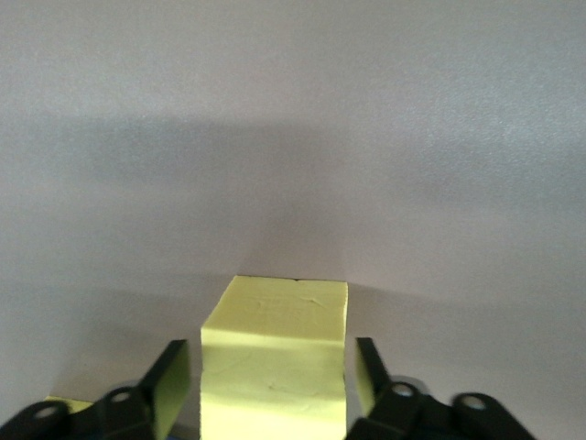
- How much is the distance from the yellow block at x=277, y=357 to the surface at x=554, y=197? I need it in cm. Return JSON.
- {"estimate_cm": 15.1}
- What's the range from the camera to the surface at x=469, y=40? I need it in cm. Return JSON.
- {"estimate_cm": 16.0}
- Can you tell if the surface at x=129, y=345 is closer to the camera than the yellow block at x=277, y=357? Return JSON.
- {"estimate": false}
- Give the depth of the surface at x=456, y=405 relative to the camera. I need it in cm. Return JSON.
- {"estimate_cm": 10.0}
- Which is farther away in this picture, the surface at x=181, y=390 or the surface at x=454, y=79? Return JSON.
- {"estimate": "surface at x=454, y=79"}
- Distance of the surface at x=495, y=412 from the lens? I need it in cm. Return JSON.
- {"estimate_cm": 9.7}
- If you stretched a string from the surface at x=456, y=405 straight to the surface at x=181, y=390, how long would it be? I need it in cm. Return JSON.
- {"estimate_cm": 10.2}
